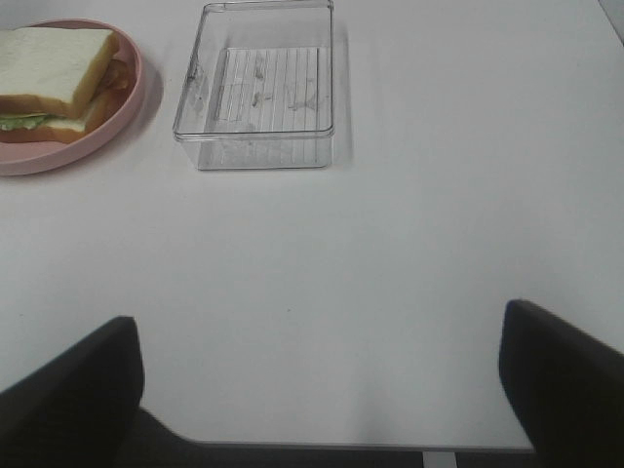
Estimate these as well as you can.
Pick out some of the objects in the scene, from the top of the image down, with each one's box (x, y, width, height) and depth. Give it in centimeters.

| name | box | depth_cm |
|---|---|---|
| clear plastic container | [174, 0, 160, 170] | 48.8 |
| pink plate | [0, 20, 144, 156] | 41.5 |
| sandwich | [0, 27, 131, 116] | 44.8 |

